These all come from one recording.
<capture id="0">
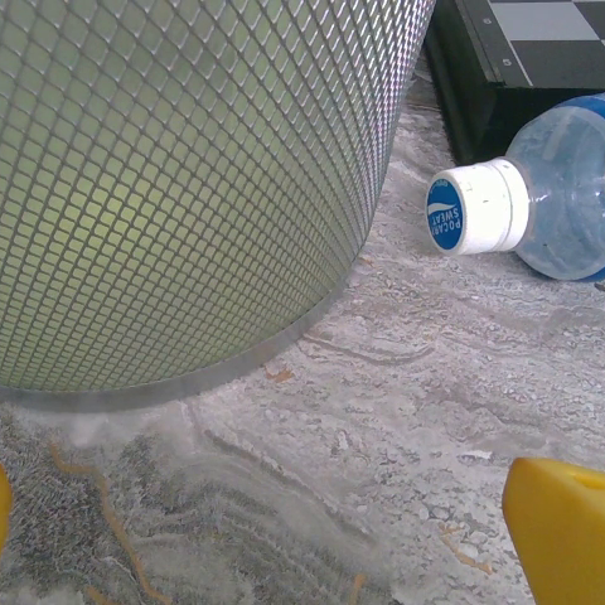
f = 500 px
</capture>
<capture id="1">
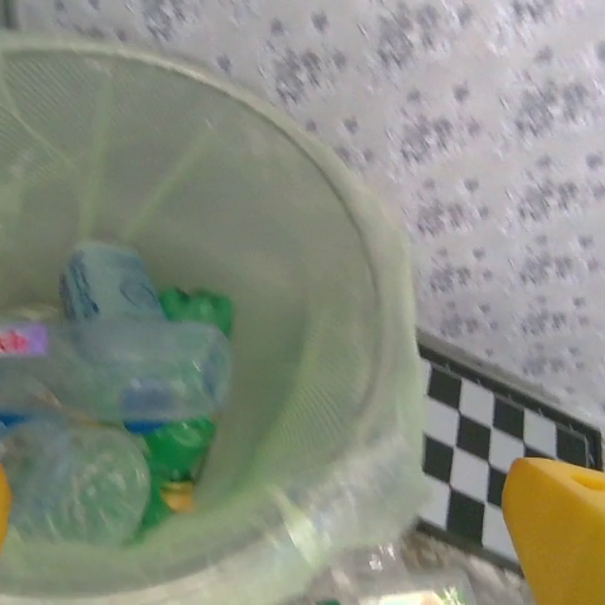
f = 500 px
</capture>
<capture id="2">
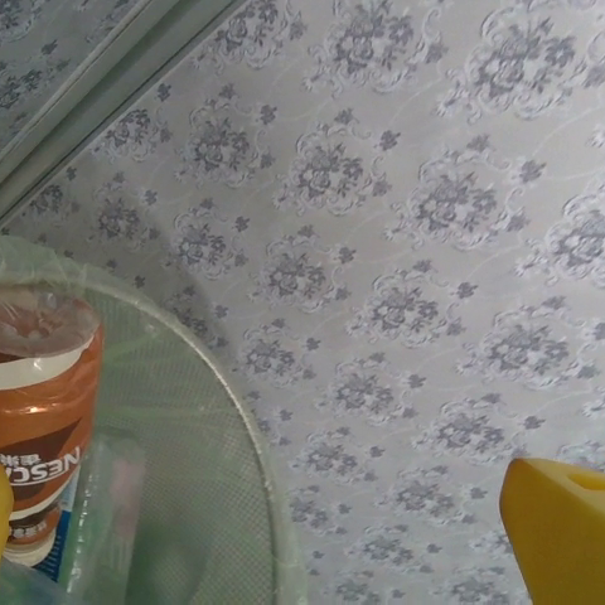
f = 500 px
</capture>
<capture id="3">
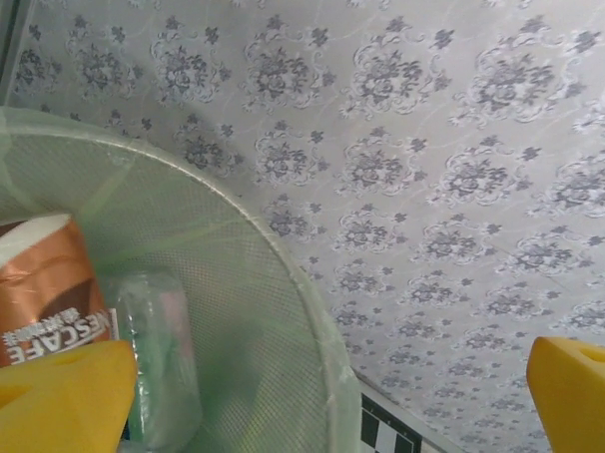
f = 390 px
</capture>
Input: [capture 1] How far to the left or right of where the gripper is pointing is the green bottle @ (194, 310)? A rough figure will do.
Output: About 0.04 m to the left, I think.
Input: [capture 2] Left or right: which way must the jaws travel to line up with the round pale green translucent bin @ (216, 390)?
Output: Easy: left.
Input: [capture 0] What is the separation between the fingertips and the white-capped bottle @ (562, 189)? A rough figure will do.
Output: 0.13 m away.
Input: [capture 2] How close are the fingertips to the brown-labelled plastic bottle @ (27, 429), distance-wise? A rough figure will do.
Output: Estimated at 0.14 m.
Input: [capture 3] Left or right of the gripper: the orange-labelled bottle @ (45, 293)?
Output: Left!
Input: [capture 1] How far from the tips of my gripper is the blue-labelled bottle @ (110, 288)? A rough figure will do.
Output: Distance is 0.26 m.
